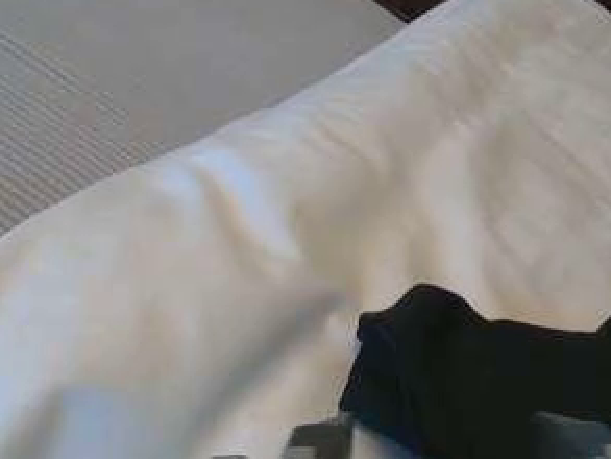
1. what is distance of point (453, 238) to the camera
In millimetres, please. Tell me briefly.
About 419mm.
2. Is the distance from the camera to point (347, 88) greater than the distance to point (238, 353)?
yes
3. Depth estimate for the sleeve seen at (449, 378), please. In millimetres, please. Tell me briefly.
Its depth is about 277mm.
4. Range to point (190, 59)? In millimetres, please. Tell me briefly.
Around 891mm.
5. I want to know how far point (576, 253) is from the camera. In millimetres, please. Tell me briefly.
Estimated at 465mm.
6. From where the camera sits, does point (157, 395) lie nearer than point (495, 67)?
yes
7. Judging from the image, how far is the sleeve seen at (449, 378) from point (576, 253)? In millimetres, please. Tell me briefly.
Roughly 220mm.
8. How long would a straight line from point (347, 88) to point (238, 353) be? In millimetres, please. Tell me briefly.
Estimated: 305mm.
